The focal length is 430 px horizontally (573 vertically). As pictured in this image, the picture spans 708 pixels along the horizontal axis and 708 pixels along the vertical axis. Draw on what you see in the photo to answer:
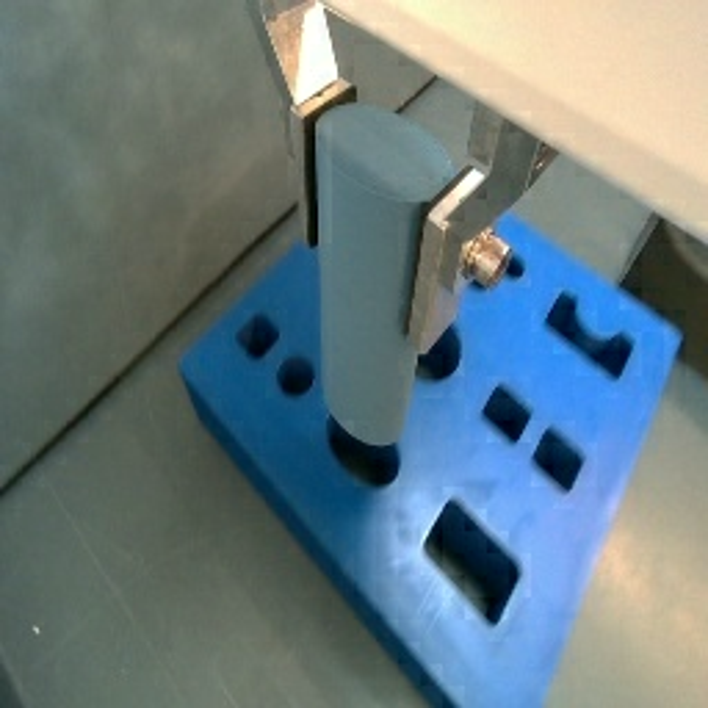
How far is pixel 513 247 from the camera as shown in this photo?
31.1 centimetres

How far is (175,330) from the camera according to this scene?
0.332 metres

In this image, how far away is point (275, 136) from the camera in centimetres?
37.3

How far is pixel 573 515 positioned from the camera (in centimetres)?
22.6

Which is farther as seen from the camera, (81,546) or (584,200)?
(584,200)

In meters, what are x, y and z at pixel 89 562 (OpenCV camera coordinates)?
(-0.154, 0.093, 0.258)

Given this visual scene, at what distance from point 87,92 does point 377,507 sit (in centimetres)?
27.4

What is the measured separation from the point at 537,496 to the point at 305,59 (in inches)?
7.76

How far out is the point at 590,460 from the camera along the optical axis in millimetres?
240

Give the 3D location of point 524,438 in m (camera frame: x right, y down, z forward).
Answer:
(0.101, 0.035, 0.245)

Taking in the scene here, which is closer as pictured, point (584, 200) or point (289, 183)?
point (289, 183)

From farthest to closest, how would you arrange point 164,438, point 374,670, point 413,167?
point 164,438 → point 374,670 → point 413,167

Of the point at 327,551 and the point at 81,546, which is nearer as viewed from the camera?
the point at 327,551

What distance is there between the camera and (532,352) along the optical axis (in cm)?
27.2

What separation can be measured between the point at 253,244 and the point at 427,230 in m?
0.281

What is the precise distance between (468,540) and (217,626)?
147 millimetres

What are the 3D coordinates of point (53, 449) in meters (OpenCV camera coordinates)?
(-0.196, 0.047, 0.289)

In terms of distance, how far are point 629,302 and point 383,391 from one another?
22.3 cm

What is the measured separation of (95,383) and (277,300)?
5.35 inches

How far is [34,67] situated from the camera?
267 mm

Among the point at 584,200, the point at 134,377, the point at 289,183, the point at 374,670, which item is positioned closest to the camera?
the point at 374,670

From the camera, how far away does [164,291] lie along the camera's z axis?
0.326 m

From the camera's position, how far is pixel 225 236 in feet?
1.156
